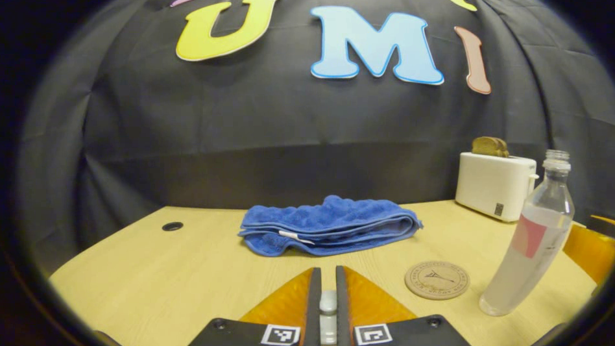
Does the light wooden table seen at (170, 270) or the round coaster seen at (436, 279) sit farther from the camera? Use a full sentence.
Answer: From the camera's viewpoint, the farther of the light wooden table seen at (170, 270) and the round coaster seen at (436, 279) is the light wooden table.
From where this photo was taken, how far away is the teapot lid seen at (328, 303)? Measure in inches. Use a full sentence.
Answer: From the viewpoint of this photo, the teapot lid seen at (328, 303) is 3.5 inches away.
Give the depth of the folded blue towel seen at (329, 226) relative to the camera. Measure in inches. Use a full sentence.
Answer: The camera is separated from the folded blue towel seen at (329, 226) by 14.3 inches.
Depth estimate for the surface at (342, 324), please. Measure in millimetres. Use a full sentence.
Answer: Measured from the camera, the surface at (342, 324) is 69 millimetres away.
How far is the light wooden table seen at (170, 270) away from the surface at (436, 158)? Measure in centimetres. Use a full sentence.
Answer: The surface at (436, 158) lies at a distance from the light wooden table seen at (170, 270) of about 67.6 centimetres.
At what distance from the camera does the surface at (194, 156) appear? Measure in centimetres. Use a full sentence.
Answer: In camera coordinates, the surface at (194, 156) has a depth of 52.2 centimetres.
